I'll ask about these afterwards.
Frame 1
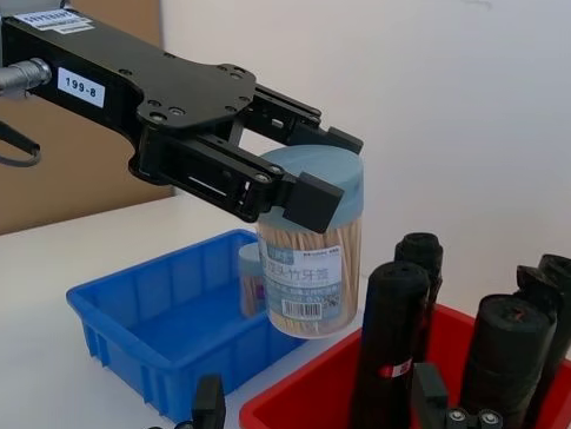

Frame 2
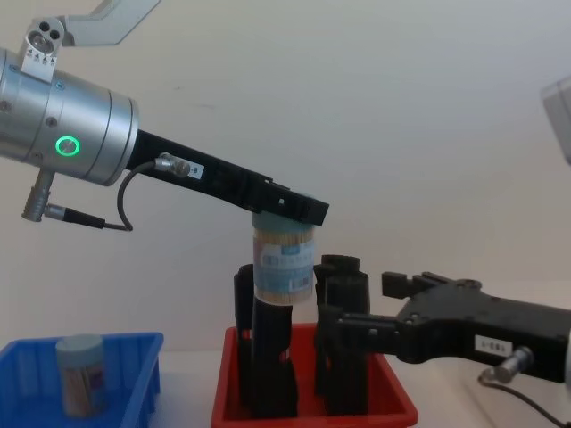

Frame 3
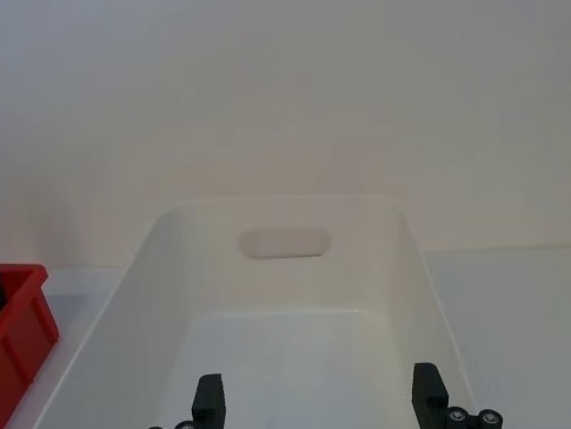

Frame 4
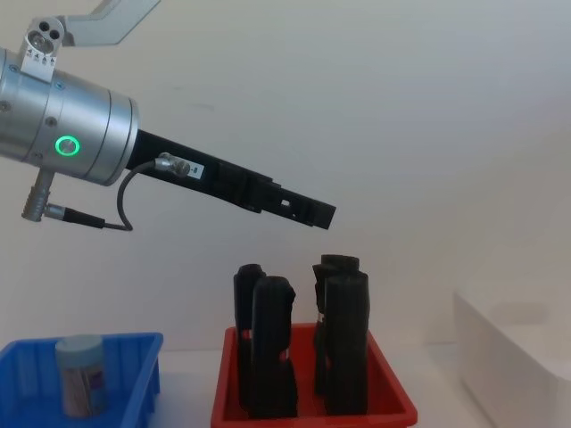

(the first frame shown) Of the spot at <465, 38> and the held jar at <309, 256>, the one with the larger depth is the spot at <465, 38>.
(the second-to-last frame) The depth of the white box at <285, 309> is 0.43 m.
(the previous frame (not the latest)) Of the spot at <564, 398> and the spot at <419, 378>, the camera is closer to the spot at <419, 378>.
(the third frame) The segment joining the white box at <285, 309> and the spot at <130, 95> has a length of 0.24 m.
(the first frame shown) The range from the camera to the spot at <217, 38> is 0.76 m.
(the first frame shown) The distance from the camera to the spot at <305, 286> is 0.20 m.
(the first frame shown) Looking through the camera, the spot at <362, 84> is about 0.58 m away.
